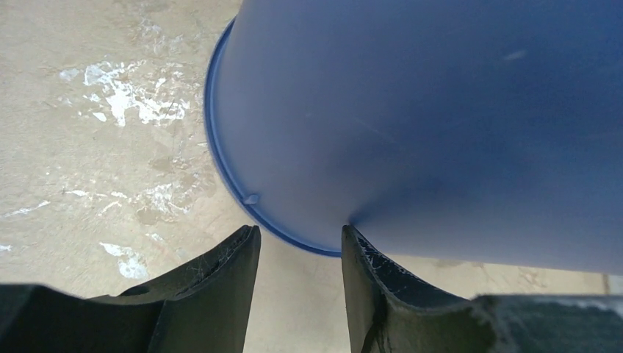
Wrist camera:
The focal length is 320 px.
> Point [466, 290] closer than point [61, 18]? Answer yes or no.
No.
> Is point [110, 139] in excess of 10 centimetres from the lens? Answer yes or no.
Yes.
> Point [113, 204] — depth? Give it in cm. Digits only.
21.1
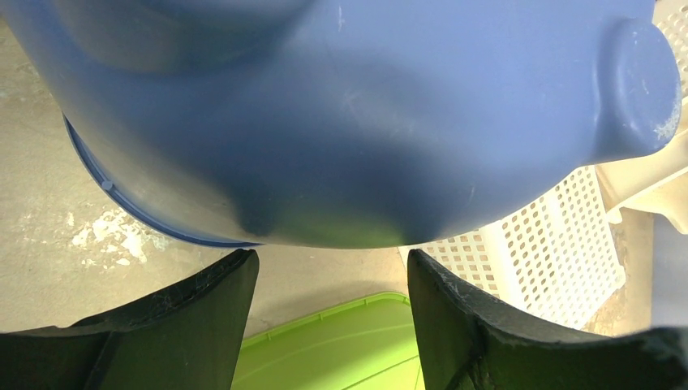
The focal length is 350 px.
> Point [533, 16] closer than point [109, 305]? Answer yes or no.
Yes.
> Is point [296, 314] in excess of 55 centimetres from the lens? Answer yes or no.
No.
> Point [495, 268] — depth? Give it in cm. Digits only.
32.4
